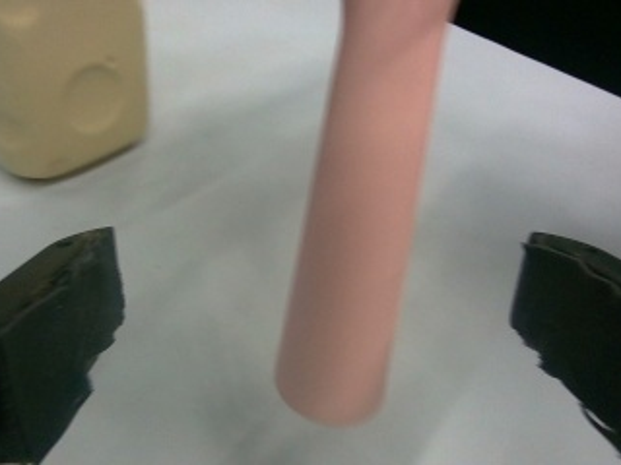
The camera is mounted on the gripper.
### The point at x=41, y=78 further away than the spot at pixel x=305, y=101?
No

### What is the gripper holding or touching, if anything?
The gripper's fingers are open and don't appear to be holding or touching anything.

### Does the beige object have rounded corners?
Yes, its visible corners are rounded.

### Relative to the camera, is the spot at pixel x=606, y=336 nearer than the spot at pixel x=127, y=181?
Yes

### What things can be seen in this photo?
Pink rod-like object, beige object, dark gripper fingers, pale surface

